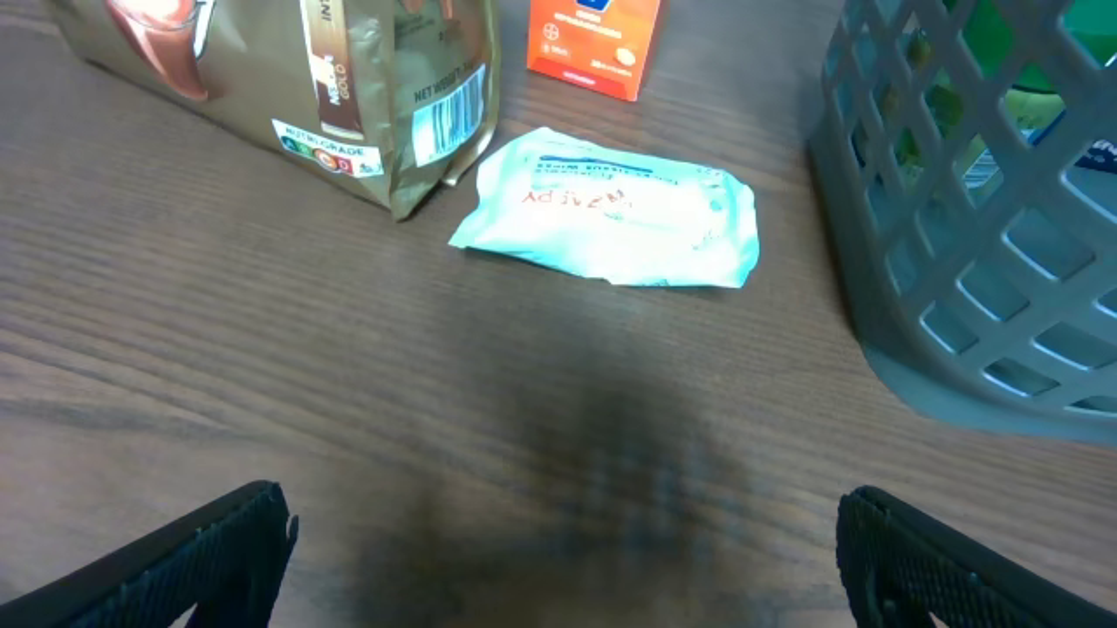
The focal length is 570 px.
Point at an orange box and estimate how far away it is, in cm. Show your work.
Position in the image: (594, 40)
Opposite edges: (527, 50), (653, 50)
Size in pixels = 653 - 527 = 126 px
Actual size: about 7.1 cm
Depth = focal length * actual size / size in pixels = 570 * 7.1 / 126 = 32.1 cm
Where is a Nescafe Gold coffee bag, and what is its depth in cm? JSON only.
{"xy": [299, 70], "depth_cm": 20.4}
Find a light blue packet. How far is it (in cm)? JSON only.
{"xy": [609, 206], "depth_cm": 23.4}
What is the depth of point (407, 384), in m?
0.213
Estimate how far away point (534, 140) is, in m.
0.261
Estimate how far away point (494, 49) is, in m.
0.252
